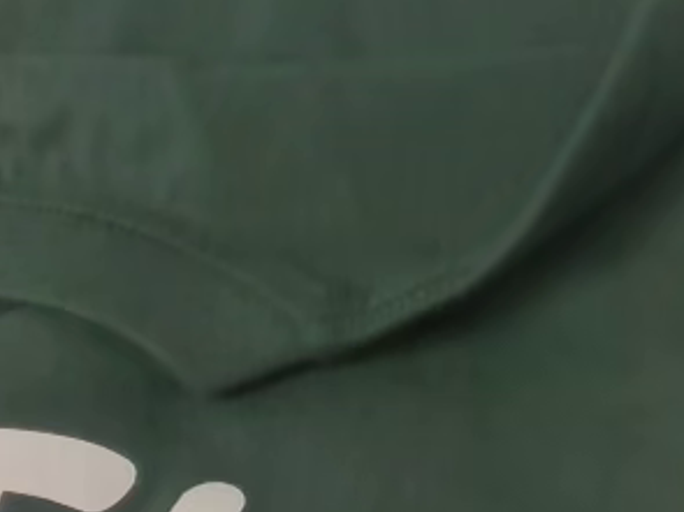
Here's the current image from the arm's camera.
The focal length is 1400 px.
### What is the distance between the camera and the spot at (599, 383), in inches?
9.7

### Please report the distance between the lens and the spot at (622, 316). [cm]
25.3

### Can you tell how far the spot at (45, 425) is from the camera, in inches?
11.0

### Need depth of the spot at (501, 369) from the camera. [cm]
25.5

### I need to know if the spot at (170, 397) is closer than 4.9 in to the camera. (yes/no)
no

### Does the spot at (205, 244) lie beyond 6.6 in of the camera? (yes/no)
yes

